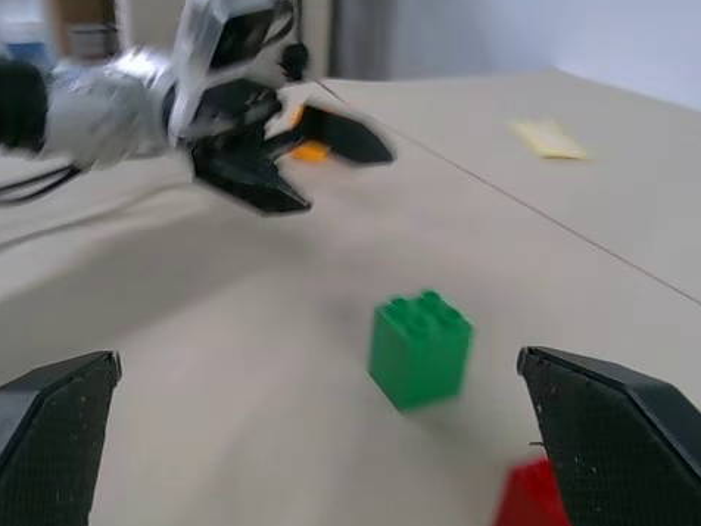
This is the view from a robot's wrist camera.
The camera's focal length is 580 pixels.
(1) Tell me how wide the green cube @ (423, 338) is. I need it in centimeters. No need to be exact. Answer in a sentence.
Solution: In reality, the green cube @ (423, 338) is 4 centimeters wide.
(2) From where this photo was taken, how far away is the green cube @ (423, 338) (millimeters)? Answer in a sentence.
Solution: The depth of the green cube @ (423, 338) is 233 millimeters.
